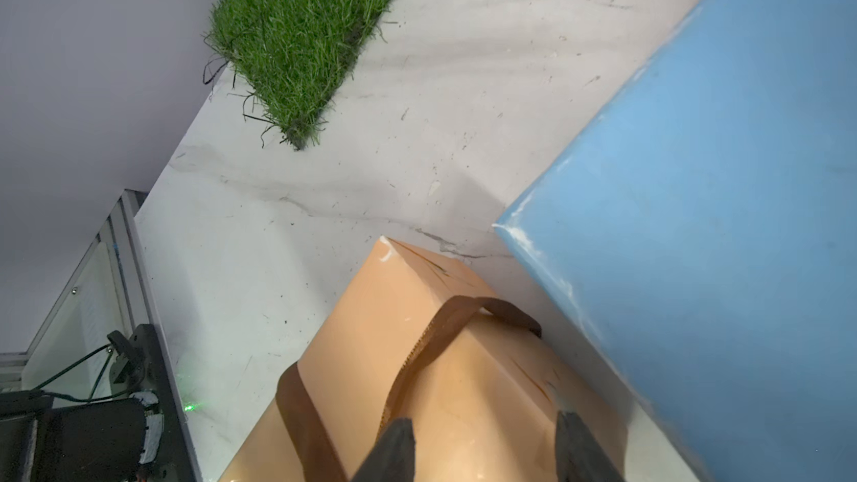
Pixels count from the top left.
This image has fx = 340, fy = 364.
Operator: What is the projected distance from the fingertips to the brown ribbon at pixel (324, 474) along the approach direction? Measure in centimeters. Round it.
Robot: 2 cm
Operator: Work out how much the end effector should move sideways and vertically to point at the brown ribbon at pixel (324, 474). Measure in centimeters. Round it.
Robot: 7 cm left, 6 cm down
